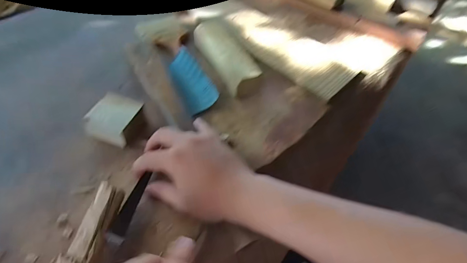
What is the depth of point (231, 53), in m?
0.513
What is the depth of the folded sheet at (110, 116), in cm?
42.1
